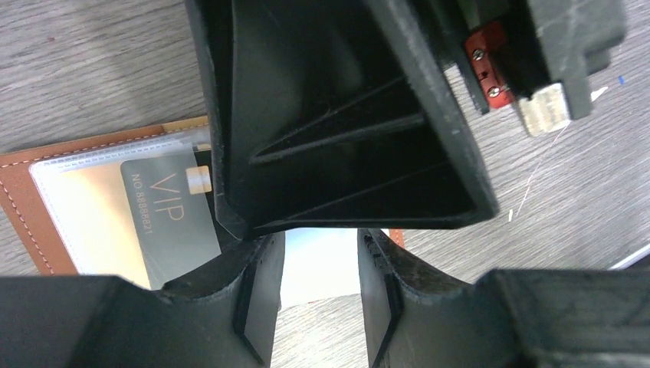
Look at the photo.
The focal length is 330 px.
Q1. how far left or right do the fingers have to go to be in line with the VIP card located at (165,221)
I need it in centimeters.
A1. left by 6.2

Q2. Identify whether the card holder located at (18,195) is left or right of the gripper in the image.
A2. left

